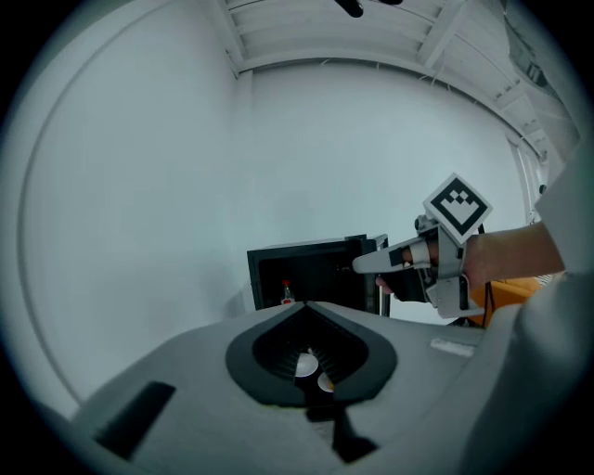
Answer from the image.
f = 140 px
The z-distance from the camera to the spot at (366, 226) is 32.1 in.
The z-distance from the camera to the spot at (294, 173) is 33.0 in.
The depth at the spot at (354, 121) is 32.1 in.
Judging by eye, the spot at (204, 144) is 22.4 in from the camera.
The spot at (412, 248) appears at a camera distance of 5.4 in.
